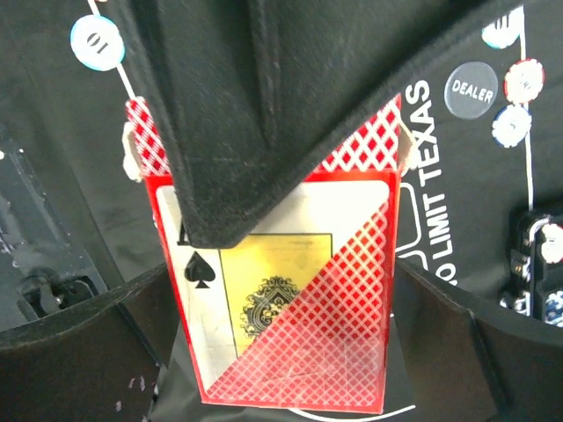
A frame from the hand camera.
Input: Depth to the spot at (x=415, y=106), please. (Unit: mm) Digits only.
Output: 348
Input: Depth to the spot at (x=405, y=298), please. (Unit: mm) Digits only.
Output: 96
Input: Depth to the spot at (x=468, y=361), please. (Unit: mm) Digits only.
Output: 61
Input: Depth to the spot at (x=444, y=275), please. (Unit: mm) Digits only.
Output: 416
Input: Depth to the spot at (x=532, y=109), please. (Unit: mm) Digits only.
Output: 361
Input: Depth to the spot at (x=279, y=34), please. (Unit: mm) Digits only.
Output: 68
